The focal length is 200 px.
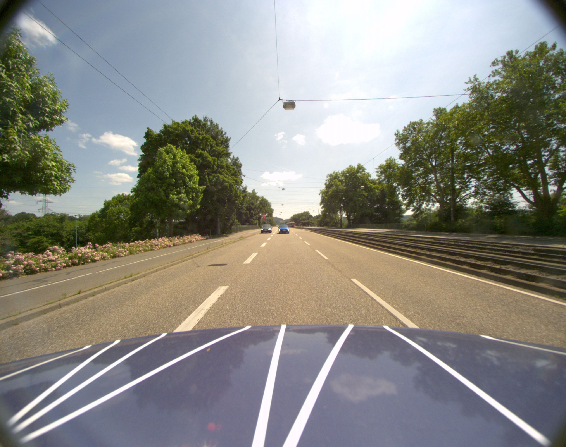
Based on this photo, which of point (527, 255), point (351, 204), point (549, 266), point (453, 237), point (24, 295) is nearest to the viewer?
point (24, 295)

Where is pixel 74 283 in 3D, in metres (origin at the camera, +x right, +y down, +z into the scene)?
(-6.09, 1.68, 5.78)

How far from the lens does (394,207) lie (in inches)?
2550

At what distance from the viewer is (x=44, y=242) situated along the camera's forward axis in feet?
129

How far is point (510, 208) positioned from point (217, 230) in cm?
3587

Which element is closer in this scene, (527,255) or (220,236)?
(527,255)

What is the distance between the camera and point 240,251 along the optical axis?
490 inches

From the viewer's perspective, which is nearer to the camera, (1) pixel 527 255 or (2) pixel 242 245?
(1) pixel 527 255

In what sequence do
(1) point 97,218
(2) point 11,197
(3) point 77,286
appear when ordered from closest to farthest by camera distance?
(3) point 77,286 < (2) point 11,197 < (1) point 97,218

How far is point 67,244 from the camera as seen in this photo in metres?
43.2

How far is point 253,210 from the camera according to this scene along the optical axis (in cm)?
7495

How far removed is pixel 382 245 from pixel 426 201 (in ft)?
96.0

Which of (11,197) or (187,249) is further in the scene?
(187,249)

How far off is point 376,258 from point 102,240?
42323mm

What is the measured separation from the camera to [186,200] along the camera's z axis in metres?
15.8

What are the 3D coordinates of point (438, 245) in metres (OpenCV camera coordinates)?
(11.42, 1.47, 14.71)

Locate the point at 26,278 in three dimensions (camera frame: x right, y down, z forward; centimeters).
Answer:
(-791, 162, 609)

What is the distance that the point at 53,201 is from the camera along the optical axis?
7045mm

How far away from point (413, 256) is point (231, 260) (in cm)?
888

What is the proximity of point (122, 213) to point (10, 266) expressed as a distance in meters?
36.7

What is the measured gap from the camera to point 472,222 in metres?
24.4

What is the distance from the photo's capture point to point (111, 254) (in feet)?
30.5

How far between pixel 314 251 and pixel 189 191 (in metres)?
11.2
